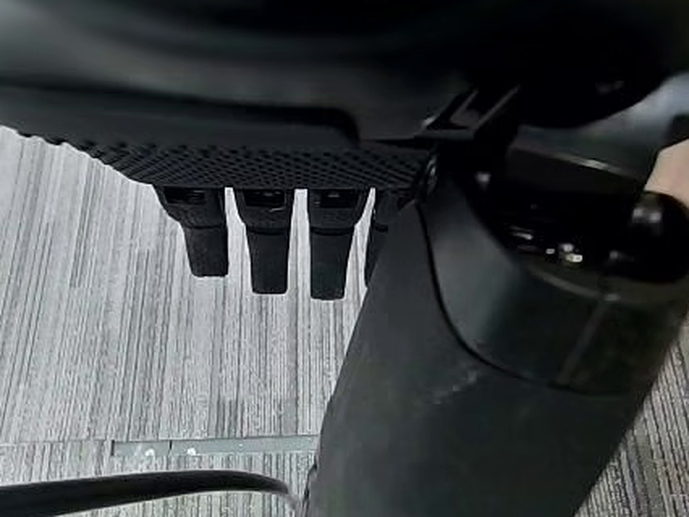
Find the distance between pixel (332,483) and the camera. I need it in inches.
2.7

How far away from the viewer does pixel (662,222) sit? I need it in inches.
2.6

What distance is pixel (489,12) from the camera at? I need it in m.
0.050

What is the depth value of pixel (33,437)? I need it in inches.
22.7

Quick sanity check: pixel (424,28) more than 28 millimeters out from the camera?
Yep.

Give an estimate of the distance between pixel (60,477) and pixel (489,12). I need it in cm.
66.7

